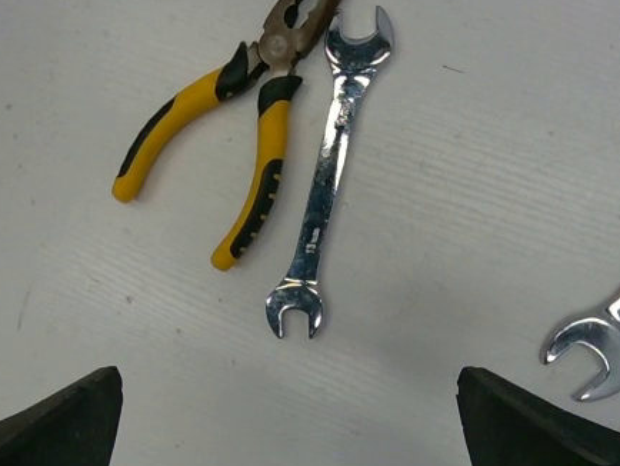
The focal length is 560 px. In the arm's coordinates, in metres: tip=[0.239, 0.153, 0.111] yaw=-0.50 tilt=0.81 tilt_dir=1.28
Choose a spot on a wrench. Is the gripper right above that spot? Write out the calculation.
Wrench: pixel (355, 59)
Where the gripper would land: (345, 329)
Error right in the picture ≈ 0.007 m
Error up in the picture ≈ 0.125 m
Picture right, in the arm's axes = (cos(yaw), sin(yaw)) = (cos(-0.50), sin(-0.50)) = (0.878, -0.479)
Picture up, in the arm's axes = (-sin(yaw), cos(yaw)) = (0.479, 0.878)
Move = error right × picture right + error up × picture up = 0.007 × (0.878, -0.479) + 0.125 × (0.479, 0.878) = (0.066, 0.106) m
New position = tip + move = (0.239, 0.153) + (0.066, 0.106) = (0.305, 0.259) m
Length of the move = √(0.066² + 0.106²) = 0.125 m
Lined up (within 0.02 m)? 0.125 ≥ 0.02, so no
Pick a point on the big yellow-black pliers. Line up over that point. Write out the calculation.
Big yellow-black pliers: pixel (285, 45)
Where the gripper would land: (345, 329)
Error right in the picture ≈ -0.025 m
Error up in the picture ≈ 0.131 m
Picture right, in the arm's axes = (cos(yaw), sin(yaw)) = (cos(-0.50), sin(-0.50)) = (0.878, -0.479)
Picture up, in the arm's axes = (-sin(yaw), cos(yaw)) = (0.479, 0.878)
Move = error right × picture right + error up × picture up = -0.025 × (0.878, -0.479) + 0.131 × (0.479, 0.878) = (0.041, 0.127) m
New position = tip + move = (0.239, 0.153) + (0.041, 0.127) = (0.280, 0.280) m
Length of the move = √(0.041² + 0.127²) = 0.133 m
Lined up before the move (within 0.02 m)? 0.133 ≥ 0.02, so no
